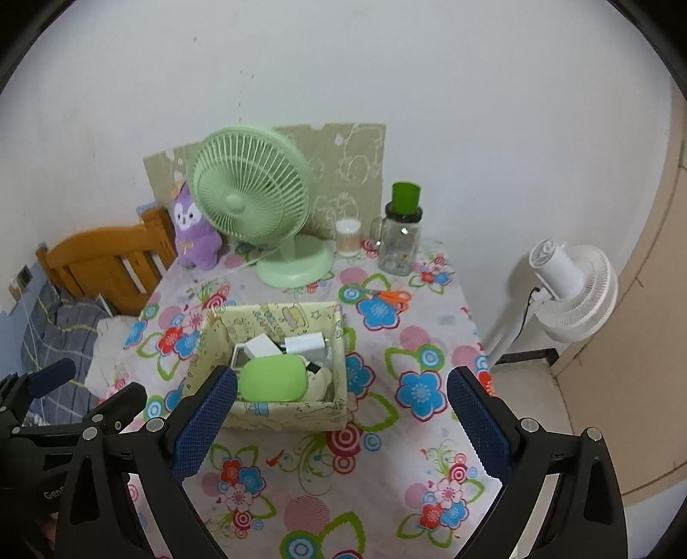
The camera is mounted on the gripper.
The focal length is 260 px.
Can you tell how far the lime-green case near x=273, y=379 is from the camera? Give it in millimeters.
324 millimeters

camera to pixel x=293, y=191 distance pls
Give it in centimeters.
35.3 centimeters

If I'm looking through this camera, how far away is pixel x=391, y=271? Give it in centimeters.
53.9 centimeters

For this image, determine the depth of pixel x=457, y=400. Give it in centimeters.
9.6 centimeters

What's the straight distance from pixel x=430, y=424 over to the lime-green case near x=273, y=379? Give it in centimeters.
22.5 centimeters

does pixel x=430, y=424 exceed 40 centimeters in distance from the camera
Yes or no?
no

